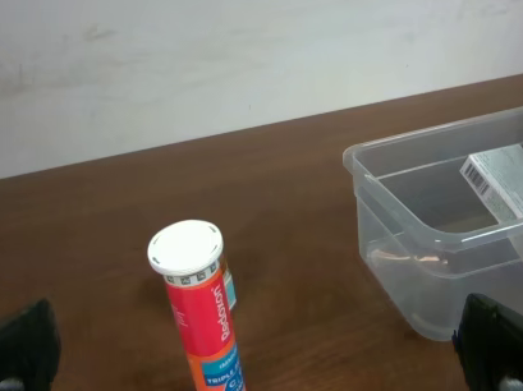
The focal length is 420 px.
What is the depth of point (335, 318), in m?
0.311
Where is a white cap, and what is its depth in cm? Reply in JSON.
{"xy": [186, 247], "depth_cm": 18.5}
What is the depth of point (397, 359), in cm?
27.7
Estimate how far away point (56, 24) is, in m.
0.522
